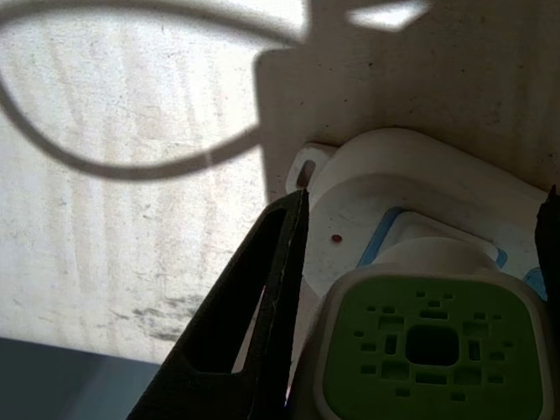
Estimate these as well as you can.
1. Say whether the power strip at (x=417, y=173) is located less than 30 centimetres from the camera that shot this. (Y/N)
Y
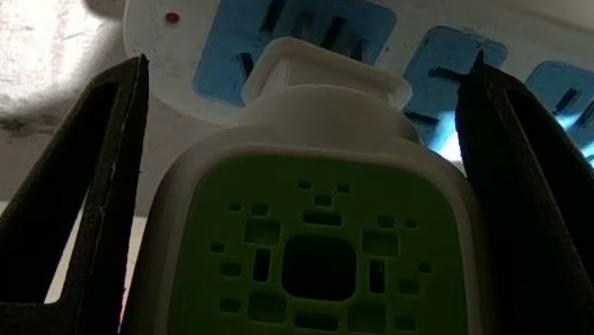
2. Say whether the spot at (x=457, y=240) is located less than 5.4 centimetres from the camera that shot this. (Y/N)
N
